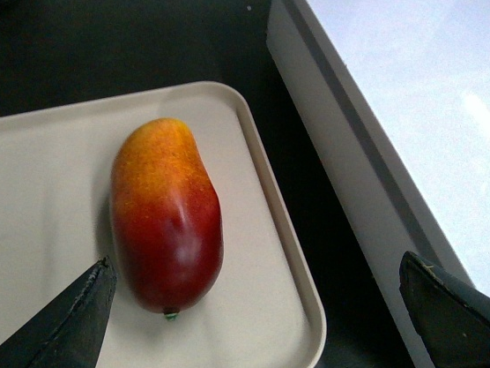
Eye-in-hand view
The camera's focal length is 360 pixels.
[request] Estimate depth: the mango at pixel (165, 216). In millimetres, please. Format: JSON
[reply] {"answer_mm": 178}
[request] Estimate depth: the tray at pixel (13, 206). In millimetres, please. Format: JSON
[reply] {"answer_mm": 240}
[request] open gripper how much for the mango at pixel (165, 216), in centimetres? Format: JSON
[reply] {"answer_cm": 5.7}
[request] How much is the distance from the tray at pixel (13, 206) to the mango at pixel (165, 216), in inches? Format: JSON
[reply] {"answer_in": 5.1}
